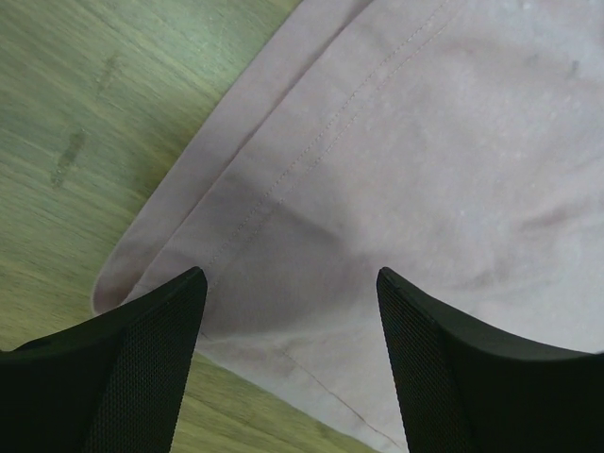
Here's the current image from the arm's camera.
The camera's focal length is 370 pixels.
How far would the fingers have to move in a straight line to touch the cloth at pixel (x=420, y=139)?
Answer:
8.5 centimeters
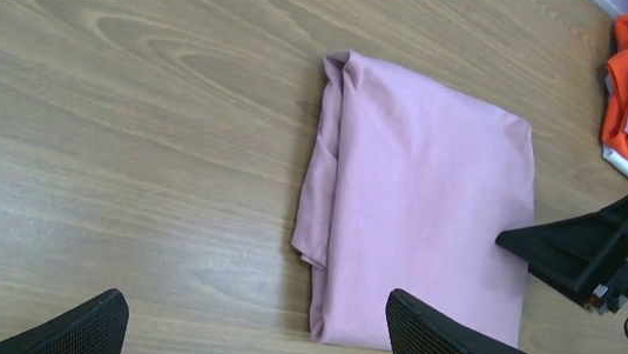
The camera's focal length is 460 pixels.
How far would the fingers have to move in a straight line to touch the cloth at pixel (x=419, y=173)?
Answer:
27.2 centimeters
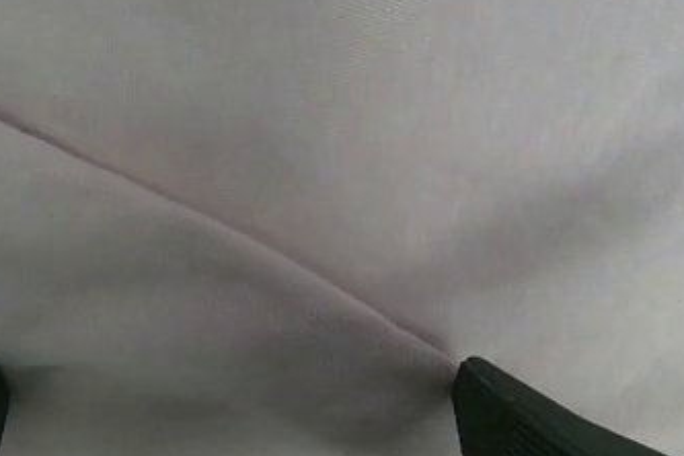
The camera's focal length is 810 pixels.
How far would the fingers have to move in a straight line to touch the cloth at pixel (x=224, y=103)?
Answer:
5.0 centimeters
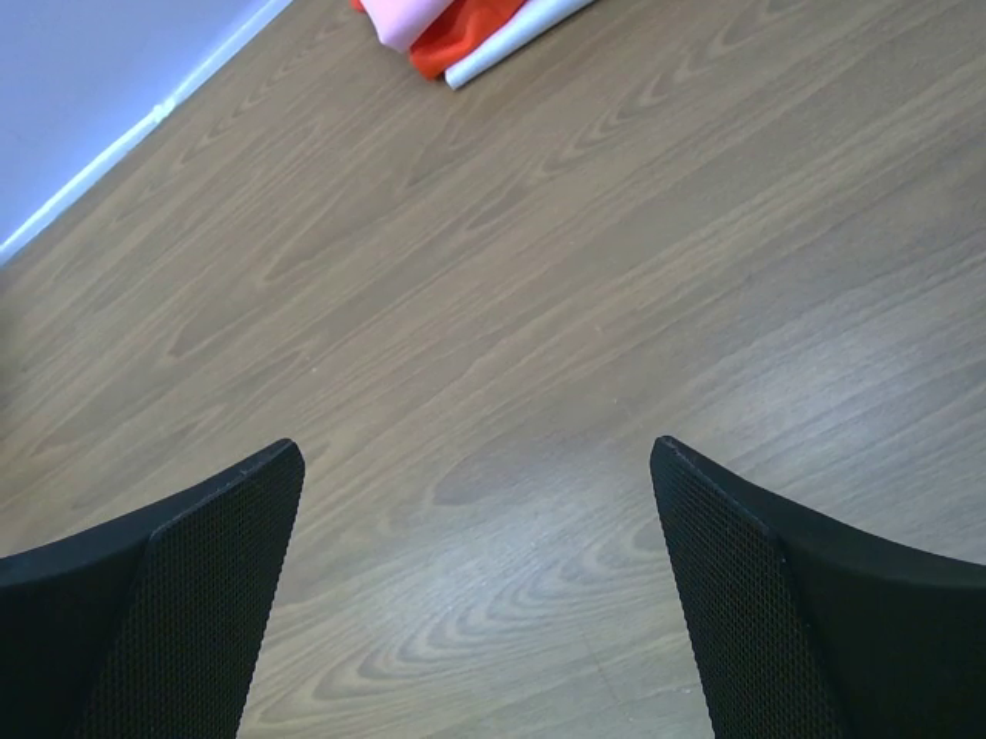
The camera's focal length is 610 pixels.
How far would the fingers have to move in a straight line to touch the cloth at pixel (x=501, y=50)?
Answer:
32.5 centimeters
